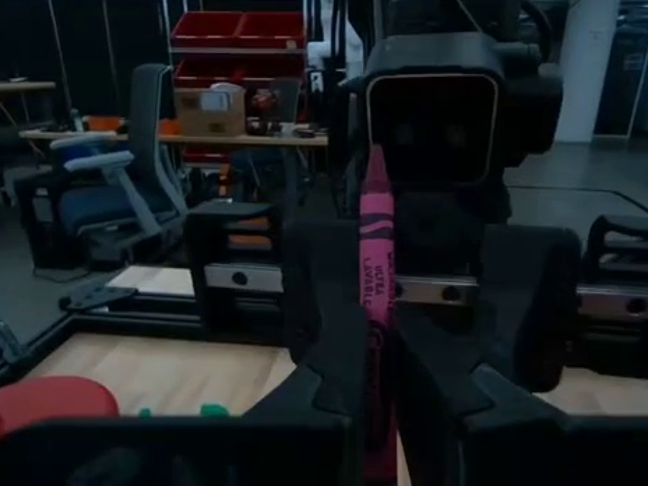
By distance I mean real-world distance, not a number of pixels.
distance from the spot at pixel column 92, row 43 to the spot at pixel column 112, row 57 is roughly 0.18 metres
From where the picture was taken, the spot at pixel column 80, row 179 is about 2.40 metres away.
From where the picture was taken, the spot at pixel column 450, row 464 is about 0.07 metres away.
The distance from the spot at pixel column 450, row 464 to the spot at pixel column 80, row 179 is 2.69 metres.
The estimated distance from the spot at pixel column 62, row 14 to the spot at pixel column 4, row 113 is 0.93 metres.
